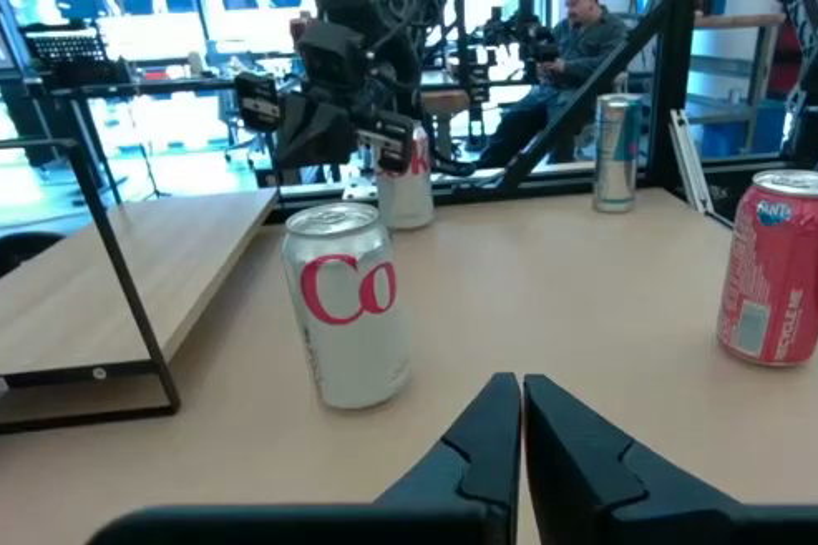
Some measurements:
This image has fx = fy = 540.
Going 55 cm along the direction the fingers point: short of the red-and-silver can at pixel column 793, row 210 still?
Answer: No.
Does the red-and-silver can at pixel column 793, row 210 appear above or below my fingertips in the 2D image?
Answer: Above.
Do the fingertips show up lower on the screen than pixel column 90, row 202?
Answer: Yes.
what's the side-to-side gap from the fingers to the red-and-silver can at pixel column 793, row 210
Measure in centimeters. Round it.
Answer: right by 19
